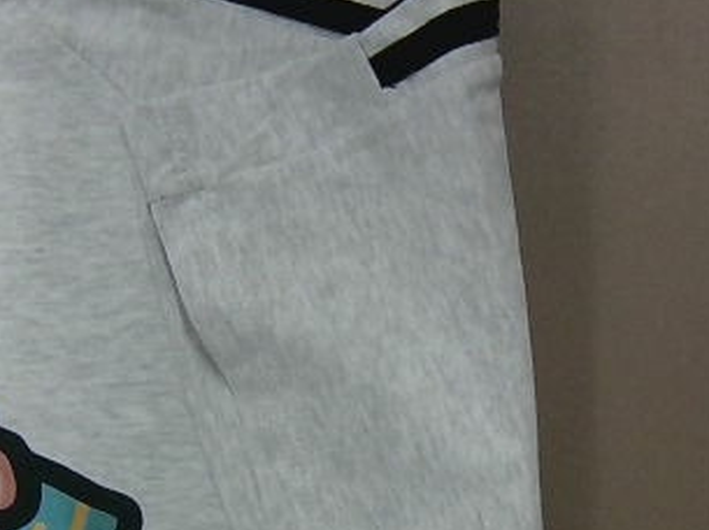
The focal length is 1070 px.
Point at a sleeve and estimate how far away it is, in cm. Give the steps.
Position in the image: (331, 198)
Opposite edges: (202, 389), (528, 355)
Size in pixels = √((528 − 202)² + (389 − 355)²) = 328 px
True size ≈ 11.3 cm
Distance = focal length × true size ÷ size in pixels = 1070 × 11.3 ÷ 328 = 36.9 cm
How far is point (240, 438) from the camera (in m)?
0.366
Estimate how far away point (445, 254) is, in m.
0.350
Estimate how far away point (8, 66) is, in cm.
38.1
